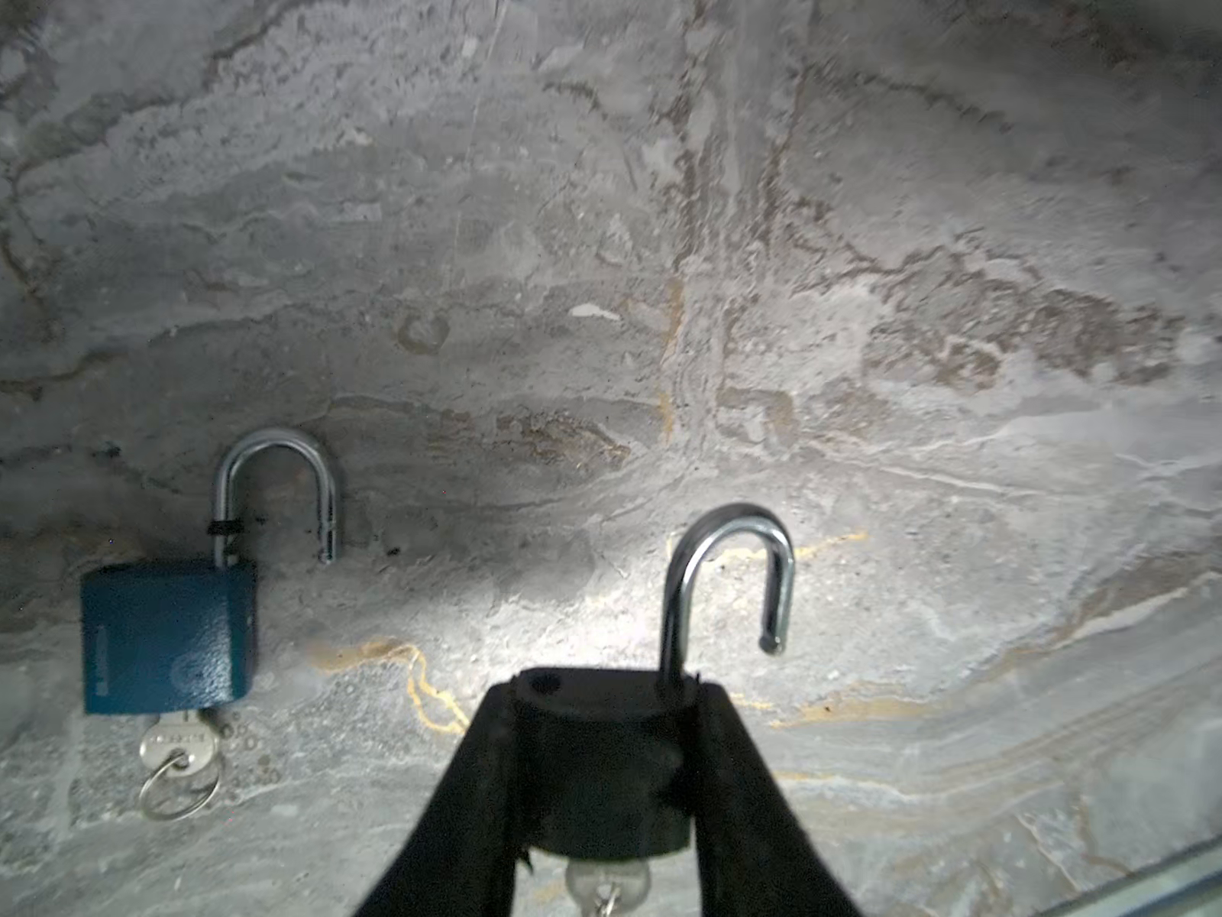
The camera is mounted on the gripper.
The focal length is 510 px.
**Which of the blue lock or the shackle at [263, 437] leaves more empty space between itself and the bottom of the image?**
the shackle

**If the photo were a map with north at the top, would the blue lock be north of the shackle?**
no

**Which half of the photo would a careless crop have to discard to lose the shackle, right or left?**
left

